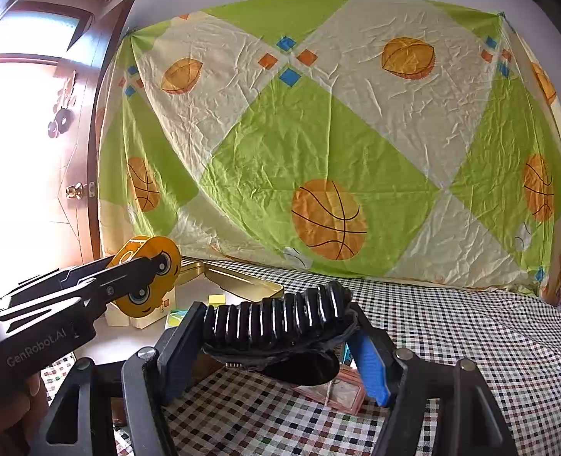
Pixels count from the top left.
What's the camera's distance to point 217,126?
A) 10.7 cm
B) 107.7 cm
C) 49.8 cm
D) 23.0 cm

C

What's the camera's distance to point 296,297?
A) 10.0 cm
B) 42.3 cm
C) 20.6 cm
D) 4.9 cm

A

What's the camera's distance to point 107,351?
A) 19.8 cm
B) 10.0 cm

A

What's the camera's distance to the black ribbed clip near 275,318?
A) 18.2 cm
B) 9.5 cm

B

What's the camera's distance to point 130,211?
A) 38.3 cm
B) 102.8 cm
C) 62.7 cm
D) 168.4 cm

C

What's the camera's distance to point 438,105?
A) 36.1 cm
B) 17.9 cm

A

